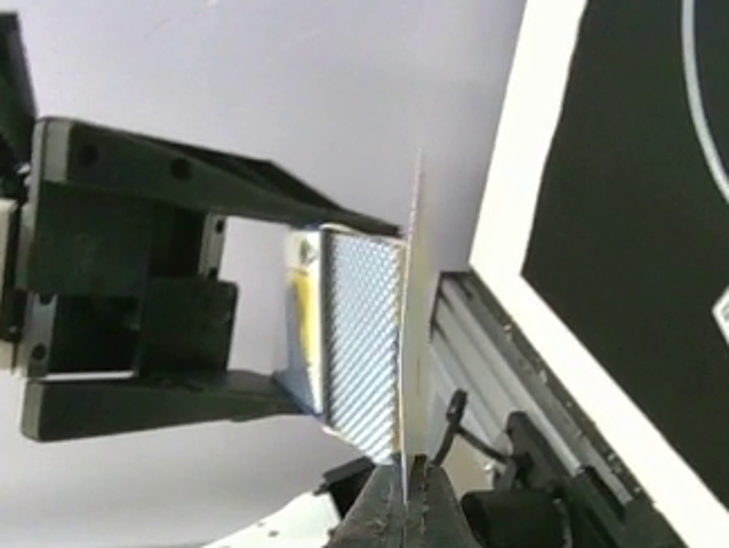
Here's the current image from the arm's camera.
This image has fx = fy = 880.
<question>Does the surface at <102, 81> fall at a range of less than 40 cm from the camera?</question>
<answer>nope</answer>
<question>Need depth of the surface at <283, 400> from the camera.</question>
<answer>about 33.5 cm</answer>
<question>camera to the surface at <438, 192> distance pls</question>
<answer>about 74.4 cm</answer>
